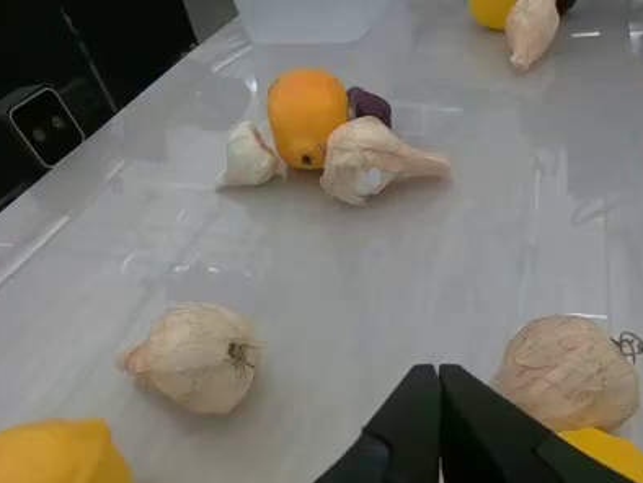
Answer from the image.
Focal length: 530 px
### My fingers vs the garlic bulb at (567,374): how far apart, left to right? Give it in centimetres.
4.2 cm right, approximately.

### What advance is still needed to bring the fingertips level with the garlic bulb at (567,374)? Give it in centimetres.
Looks like 4.0 cm.

